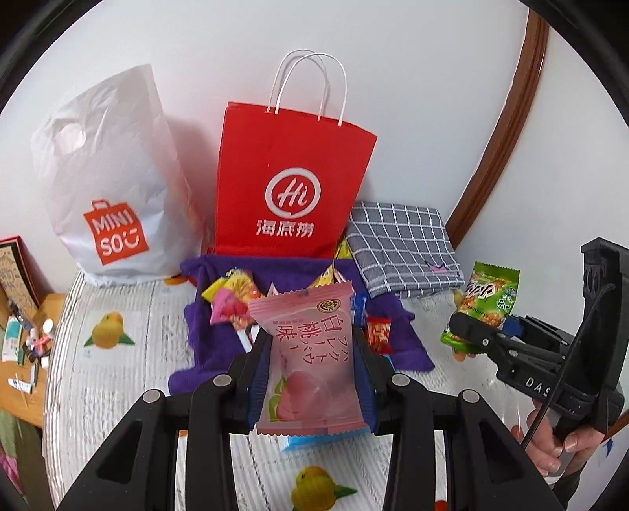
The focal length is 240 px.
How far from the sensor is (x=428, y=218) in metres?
0.589

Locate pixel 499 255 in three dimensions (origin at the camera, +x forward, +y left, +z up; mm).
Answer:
(553, -557, 51)

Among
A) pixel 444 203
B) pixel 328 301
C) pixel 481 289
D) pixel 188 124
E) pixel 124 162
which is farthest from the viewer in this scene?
pixel 444 203

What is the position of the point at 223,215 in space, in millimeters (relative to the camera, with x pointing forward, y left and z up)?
(338, 131, 85)

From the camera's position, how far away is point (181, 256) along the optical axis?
339mm

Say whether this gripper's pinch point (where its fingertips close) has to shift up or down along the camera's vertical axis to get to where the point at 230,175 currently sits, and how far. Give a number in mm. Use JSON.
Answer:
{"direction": "up", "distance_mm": 165}

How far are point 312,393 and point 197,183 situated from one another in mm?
415

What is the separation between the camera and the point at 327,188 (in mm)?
354

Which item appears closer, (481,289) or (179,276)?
(481,289)

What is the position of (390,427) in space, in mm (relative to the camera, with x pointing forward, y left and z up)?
(61, -25, -48)

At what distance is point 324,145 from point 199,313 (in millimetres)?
283

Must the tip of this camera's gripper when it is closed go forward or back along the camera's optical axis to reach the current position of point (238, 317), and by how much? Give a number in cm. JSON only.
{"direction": "forward", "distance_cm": 15.2}

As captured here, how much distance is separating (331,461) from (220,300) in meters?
0.248

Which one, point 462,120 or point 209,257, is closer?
point 209,257

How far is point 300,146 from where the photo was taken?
294 millimetres

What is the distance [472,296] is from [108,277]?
474mm

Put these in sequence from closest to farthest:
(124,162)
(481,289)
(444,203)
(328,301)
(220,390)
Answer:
(220,390), (328,301), (481,289), (124,162), (444,203)

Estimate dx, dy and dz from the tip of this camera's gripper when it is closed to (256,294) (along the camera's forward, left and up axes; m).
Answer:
(0.206, 0.076, 0.004)

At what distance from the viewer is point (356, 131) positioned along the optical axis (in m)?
0.303

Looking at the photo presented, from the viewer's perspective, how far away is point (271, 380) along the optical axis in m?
0.102

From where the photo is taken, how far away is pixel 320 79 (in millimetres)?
311

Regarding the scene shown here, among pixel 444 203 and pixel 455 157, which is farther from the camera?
pixel 444 203

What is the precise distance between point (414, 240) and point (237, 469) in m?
0.573

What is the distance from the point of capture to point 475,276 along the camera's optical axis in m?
0.166

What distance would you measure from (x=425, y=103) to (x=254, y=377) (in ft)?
1.853

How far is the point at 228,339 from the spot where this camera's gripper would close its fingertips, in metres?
0.214

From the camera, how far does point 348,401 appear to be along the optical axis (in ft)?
0.317
